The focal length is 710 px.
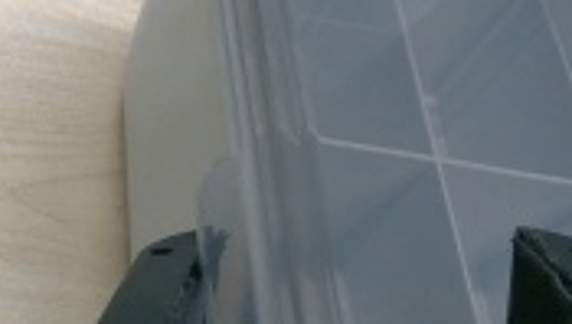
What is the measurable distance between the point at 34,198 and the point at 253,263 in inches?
4.36

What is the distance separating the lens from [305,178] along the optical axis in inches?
3.47

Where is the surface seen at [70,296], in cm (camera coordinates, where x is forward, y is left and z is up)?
(16.8, 5.1, -3.2)

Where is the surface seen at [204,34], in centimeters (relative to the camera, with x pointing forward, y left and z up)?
(13.3, 1.5, 2.3)

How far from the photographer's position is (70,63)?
0.200 metres

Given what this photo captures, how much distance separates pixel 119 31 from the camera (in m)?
0.214

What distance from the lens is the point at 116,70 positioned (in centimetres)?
20.6

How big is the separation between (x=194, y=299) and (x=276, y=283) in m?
0.013

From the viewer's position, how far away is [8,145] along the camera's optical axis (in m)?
0.179

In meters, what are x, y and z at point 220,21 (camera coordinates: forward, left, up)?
(0.101, 0.009, 0.019)

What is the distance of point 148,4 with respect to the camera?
0.182 metres

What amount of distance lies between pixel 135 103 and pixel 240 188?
0.343 feet

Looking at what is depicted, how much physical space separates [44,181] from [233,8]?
98mm

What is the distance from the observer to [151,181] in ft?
0.550

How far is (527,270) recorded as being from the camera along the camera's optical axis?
3.66 inches

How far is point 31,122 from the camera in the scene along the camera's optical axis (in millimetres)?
185
